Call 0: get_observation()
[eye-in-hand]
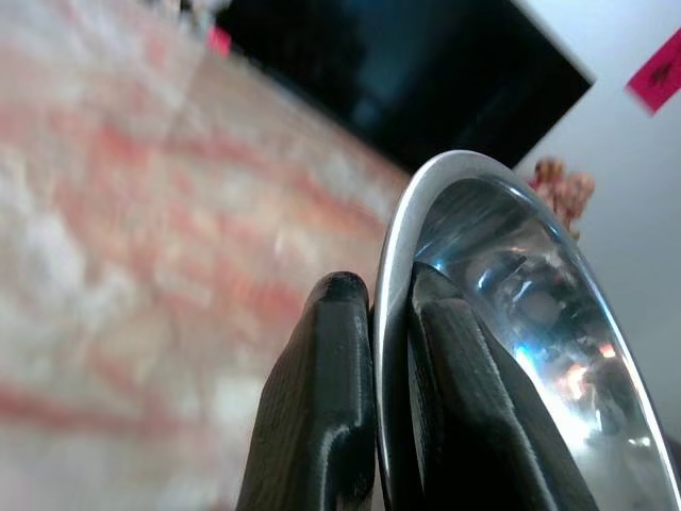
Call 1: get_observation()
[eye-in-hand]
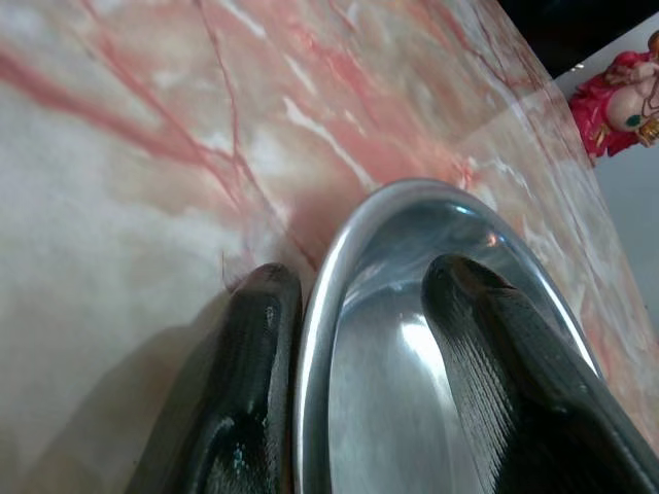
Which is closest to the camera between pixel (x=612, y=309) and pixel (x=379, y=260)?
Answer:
pixel (x=379, y=260)
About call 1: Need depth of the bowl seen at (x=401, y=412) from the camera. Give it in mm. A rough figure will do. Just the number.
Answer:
142
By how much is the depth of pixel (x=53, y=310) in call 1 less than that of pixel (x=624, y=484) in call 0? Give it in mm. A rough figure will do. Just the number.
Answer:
80
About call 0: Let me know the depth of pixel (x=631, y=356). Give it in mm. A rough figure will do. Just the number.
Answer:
188
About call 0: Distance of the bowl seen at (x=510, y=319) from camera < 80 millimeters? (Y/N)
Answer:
N
